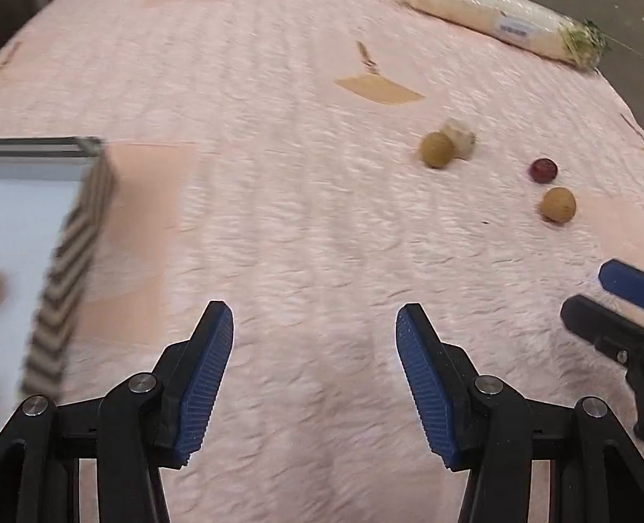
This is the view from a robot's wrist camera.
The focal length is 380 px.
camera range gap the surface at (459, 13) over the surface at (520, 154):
94 mm.
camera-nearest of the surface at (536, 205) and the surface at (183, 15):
The surface at (536, 205).
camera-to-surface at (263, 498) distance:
137 mm.
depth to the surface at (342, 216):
216 mm.
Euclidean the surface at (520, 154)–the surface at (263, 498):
303 mm.
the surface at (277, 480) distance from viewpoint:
142 mm.
